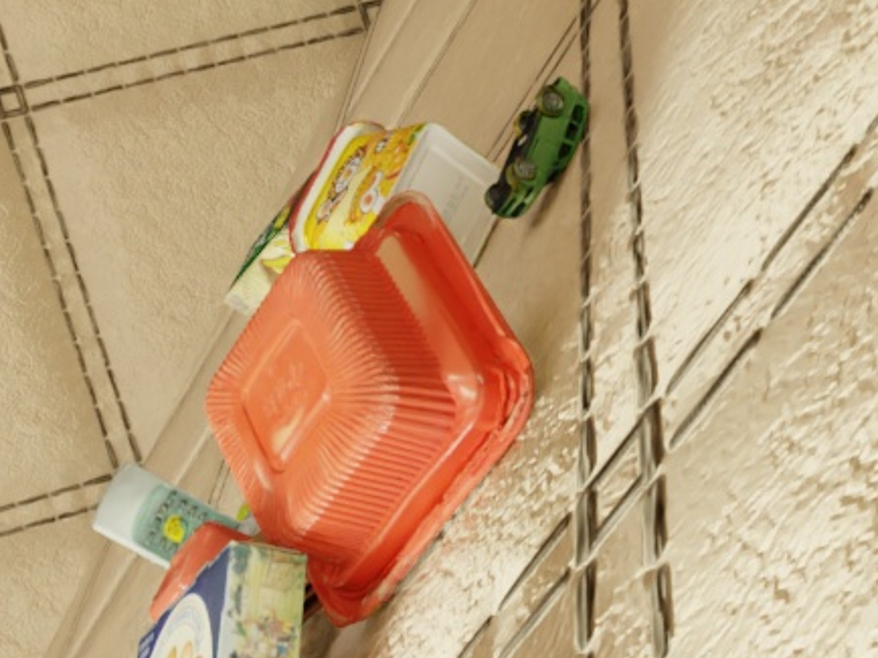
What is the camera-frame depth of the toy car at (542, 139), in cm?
109.6
